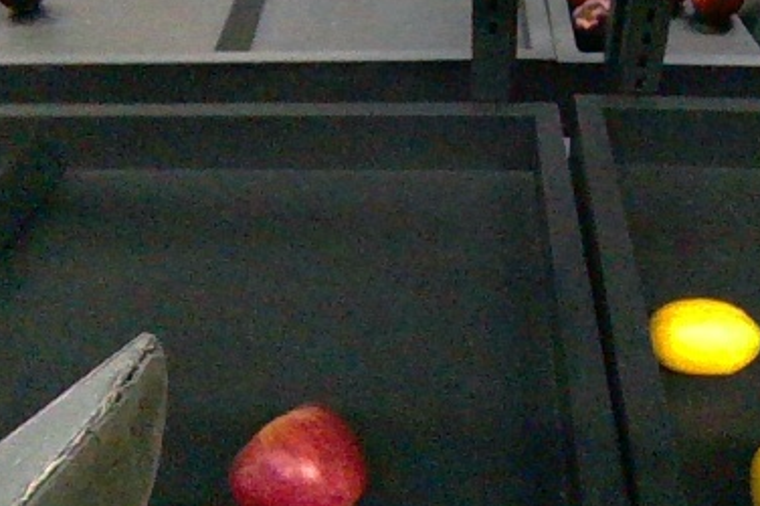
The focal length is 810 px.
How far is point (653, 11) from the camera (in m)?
0.815
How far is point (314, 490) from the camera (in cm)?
48.7
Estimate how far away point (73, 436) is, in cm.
7.8
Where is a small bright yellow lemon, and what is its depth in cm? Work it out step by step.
Position in the image: (706, 336)
Opposite edges: (707, 298), (707, 375)
Apparent span = 375 − 298 = 77 px
Actual span ≈ 5.9 cm
Depth = focal length × actual span ÷ apparent span = 810 × 5.9 ÷ 77 = 62.1 cm
